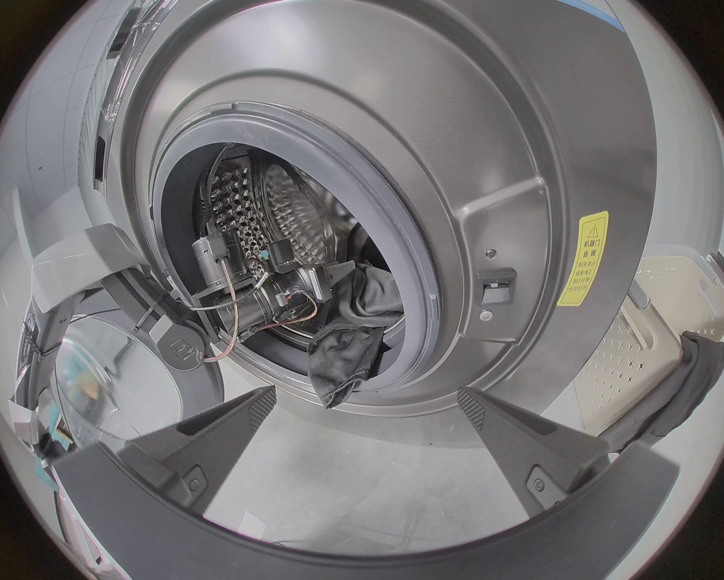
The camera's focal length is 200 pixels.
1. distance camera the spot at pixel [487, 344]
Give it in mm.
about 125 mm
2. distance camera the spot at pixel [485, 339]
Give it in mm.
about 123 mm
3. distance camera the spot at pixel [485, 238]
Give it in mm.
about 82 mm
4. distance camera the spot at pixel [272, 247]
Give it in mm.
about 229 mm
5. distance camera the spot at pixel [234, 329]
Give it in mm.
about 193 mm
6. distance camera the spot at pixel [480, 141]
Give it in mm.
about 57 mm
